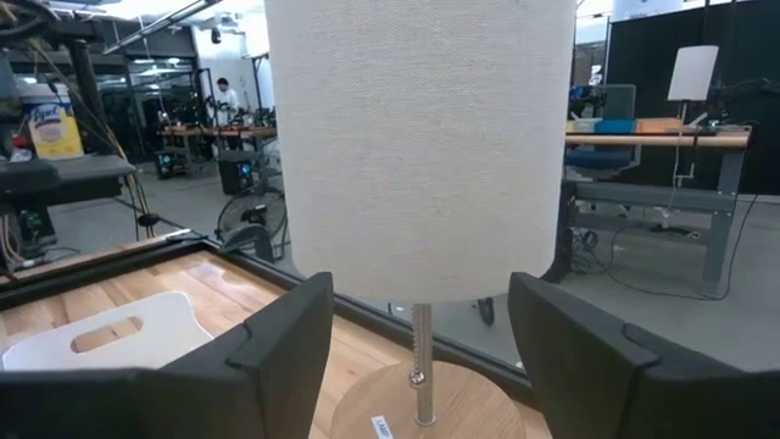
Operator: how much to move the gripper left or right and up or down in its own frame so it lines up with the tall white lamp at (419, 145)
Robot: Move 0.3 centimeters right and 2.5 centimeters up.
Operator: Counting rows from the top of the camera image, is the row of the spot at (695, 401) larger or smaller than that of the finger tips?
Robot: The row number is larger for the spot at (695, 401).
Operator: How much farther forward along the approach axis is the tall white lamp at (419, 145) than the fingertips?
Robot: 8.3 centimeters along the approach axis.
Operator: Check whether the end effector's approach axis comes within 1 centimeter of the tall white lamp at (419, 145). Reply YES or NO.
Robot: NO
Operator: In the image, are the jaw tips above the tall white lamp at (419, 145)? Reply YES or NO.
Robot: NO.
